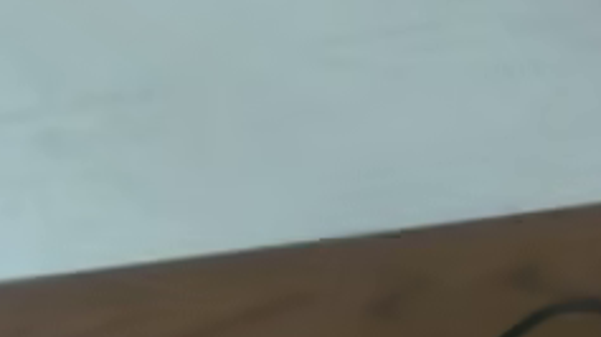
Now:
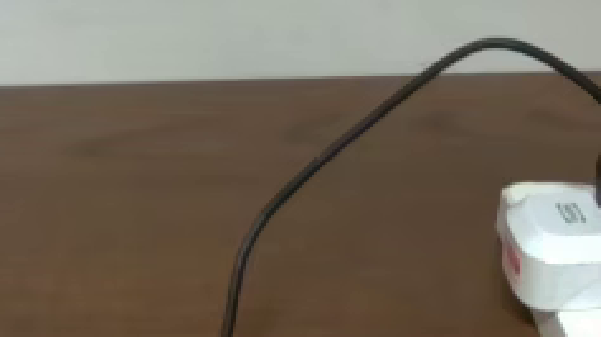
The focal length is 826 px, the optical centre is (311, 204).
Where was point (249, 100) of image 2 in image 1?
[340, 266]
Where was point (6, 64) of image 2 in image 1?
[108, 249]
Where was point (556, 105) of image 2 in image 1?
out of view
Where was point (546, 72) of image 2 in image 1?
out of view
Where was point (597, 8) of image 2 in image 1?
out of view
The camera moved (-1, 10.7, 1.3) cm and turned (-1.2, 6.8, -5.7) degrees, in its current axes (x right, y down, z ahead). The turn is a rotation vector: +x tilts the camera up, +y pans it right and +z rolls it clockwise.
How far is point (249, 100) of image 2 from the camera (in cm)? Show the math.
In image 1: (340, 266)
Lens distortion: small
Without the rotation = (340, 266) rotated by (1.2, -6.8, 5.7) degrees = (237, 247)
Parallax in y = 247 - 100 = 147 px
Pixels from centre = 247 - 204 = 43 px
Depth = (focal length * move down - pixels from centre * move ahead) / parallax = (826 * 10.7 - 43 * 1.3) / 147 = (8838.2 - 55.9) / 147 = 8782.3 / 147 = 59.7 cm
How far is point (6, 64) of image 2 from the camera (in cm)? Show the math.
In image 1: (108, 249)
Lens distortion: small
Without the rotation = (108, 249) rotated by (1.2, -6.8, 5.7) degrees = (-2, 207)
Parallax in y = 207 - 64 = 143 px
Pixels from centre = 207 - 204 = 3 px
Depth = (focal length * move down - pixels from centre * move ahead) / parallax = (826 * 10.7 - 3 * 1.3) / 143 = (8838.2 - 3.9) / 143 = 8834.3 / 143 = 61.8 cm
